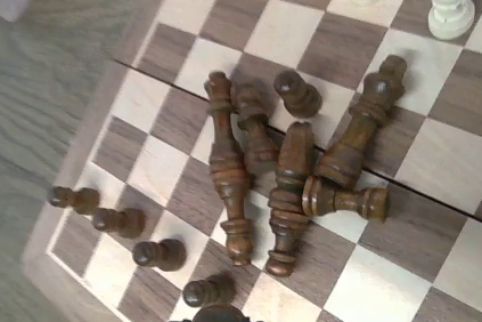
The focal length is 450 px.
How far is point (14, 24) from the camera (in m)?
0.37
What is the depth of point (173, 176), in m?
0.23
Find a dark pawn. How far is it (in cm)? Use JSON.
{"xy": [165, 255], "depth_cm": 20.7}
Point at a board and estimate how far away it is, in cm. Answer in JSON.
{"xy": [426, 321], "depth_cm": 16.2}
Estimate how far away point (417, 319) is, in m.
0.16
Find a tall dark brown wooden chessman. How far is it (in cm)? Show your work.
Position in the image: (230, 178)
Edges: (209, 74), (247, 264)
Size in the image = √((247 - 209)² + (264 - 74)²) = 194 px
True size ≈ 8.9 cm
Depth = focal length × true size / size in the image = 450 × 8.9 / 194 = 20.6 cm
